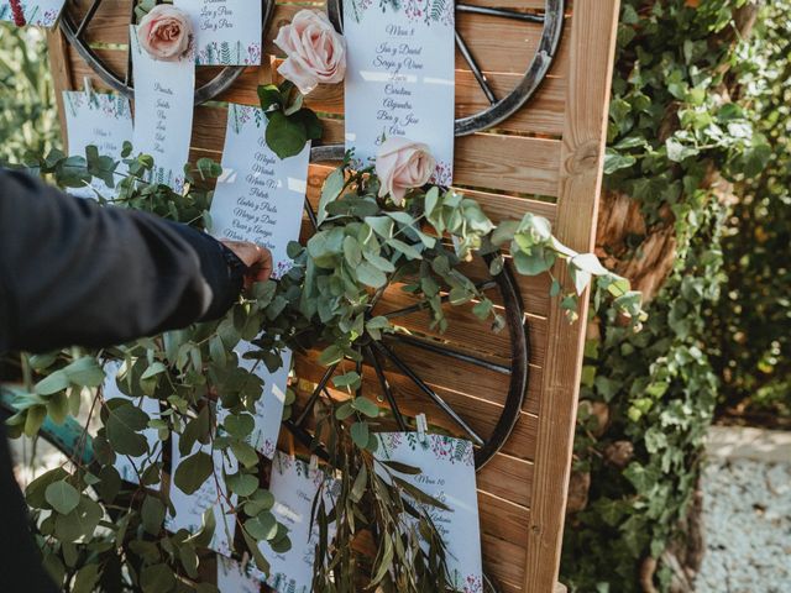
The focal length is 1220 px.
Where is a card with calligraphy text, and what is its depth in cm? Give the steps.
Pixel: (258, 188)
Opposite edges: (244, 105), (274, 277)
Size in the image = √((274 - 244)² + (277 - 105)²) = 175 px
Physical size ≈ 20.2 cm
Depth = focal length · physical size / size in the image = 1220 · 20.2 / 175 = 140.8 cm
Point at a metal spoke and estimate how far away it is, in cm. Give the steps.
Pixel: (449, 352)
Opposite edges: (387, 334), (511, 371)
Size in the image = √((511 - 387)² + (371 - 334)²) = 129 px
Physical size ≈ 14.4 cm
Depth = focal length · physical size / size in the image = 1220 · 14.4 / 129 = 136.2 cm
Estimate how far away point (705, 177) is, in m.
1.661
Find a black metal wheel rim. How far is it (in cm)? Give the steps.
Pixel: (451, 353)
Opposite edges: (360, 341), (525, 391)
Size in the image = √((525 - 360)² + (391 - 341)²) = 172 px
Physical size ≈ 18.8 cm
Depth = focal length · physical size / size in the image = 1220 · 18.8 / 172 = 133.3 cm
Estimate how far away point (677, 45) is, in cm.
157.7
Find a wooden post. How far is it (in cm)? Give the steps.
Pixel: (59, 73)
Opposite edges: (56, 29), (64, 146)
Size in the image = √((64 - 56)² + (146 - 29)²) = 117 px
Physical size ≈ 15.6 cm
Depth = focal length · physical size / size in the image = 1220 · 15.6 / 117 = 162.7 cm
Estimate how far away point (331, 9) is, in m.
1.295
